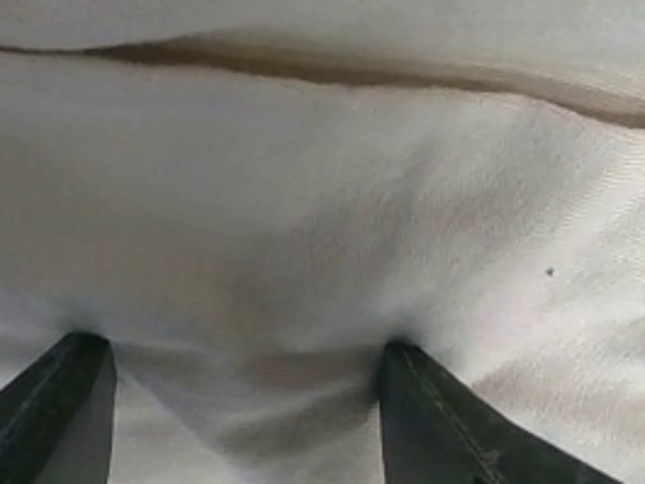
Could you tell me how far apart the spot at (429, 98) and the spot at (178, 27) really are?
3.3 centimeters
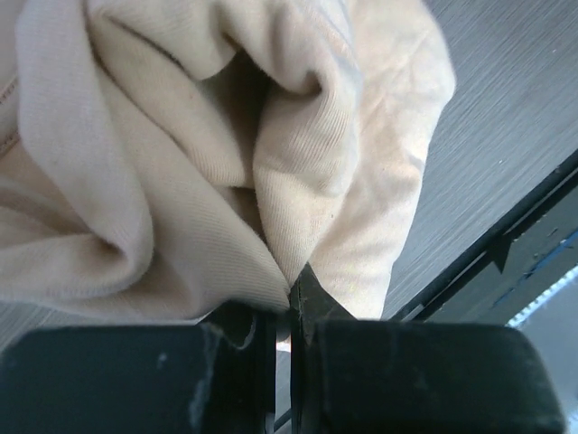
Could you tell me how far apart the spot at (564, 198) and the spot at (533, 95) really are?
13.3 centimeters
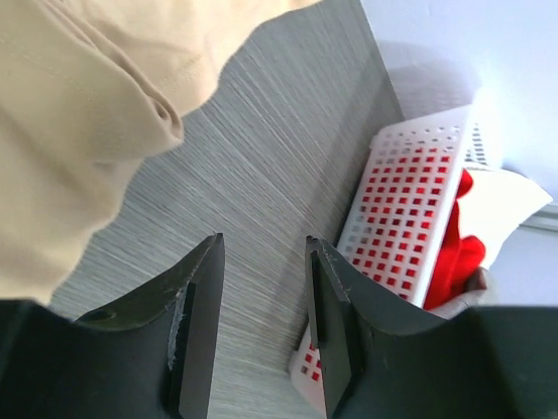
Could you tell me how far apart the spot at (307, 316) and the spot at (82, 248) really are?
25.5 centimeters
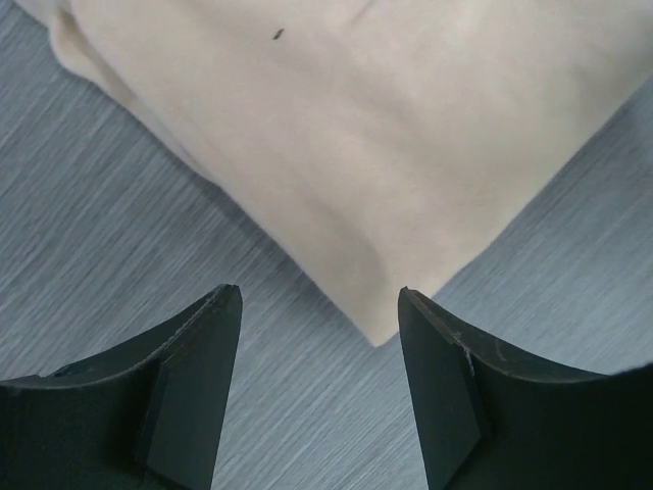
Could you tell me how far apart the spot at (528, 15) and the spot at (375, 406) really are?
19.8 centimeters
